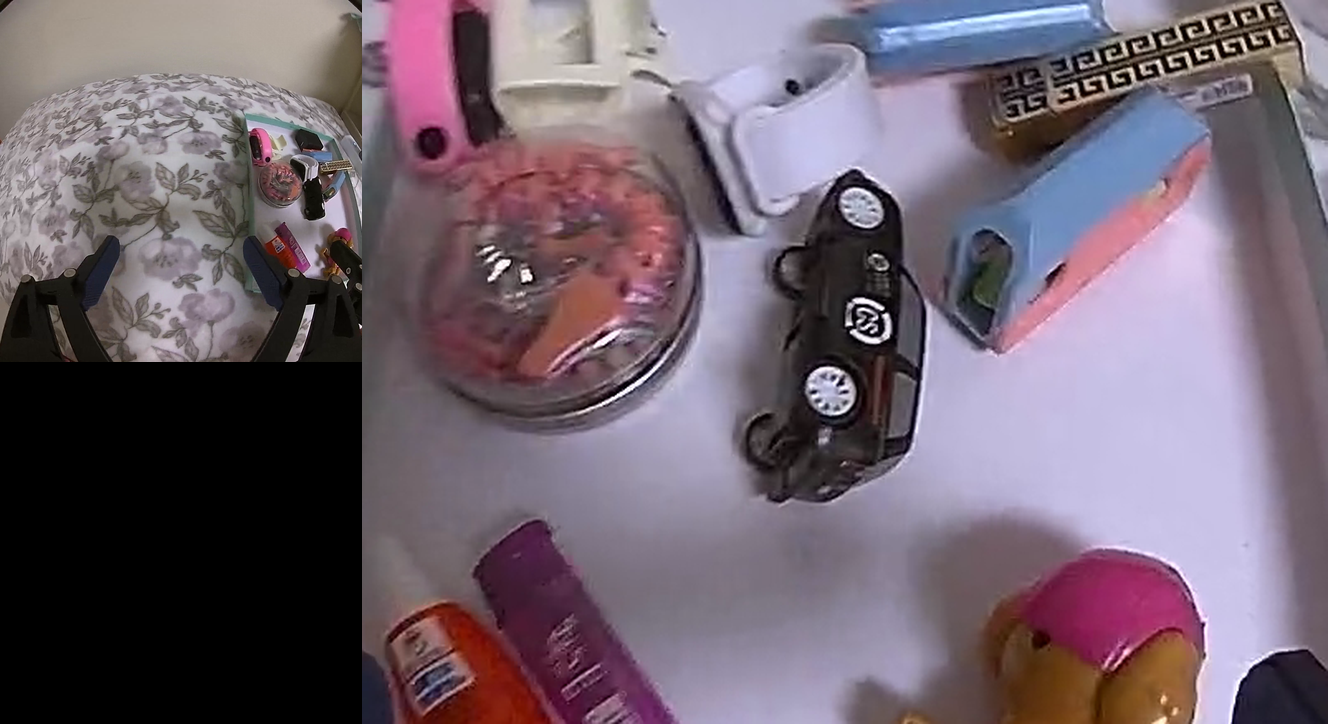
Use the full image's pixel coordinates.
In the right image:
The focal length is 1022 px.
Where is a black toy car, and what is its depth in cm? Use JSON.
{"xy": [845, 349], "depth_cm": 19.9}
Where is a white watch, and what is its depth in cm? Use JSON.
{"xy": [779, 126], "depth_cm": 21.1}
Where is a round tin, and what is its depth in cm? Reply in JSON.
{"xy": [564, 291], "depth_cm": 21.4}
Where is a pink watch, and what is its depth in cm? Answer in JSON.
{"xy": [432, 77], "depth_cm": 22.1}
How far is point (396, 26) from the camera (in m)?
0.223
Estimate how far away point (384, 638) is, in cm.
19.1
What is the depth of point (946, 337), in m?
0.236
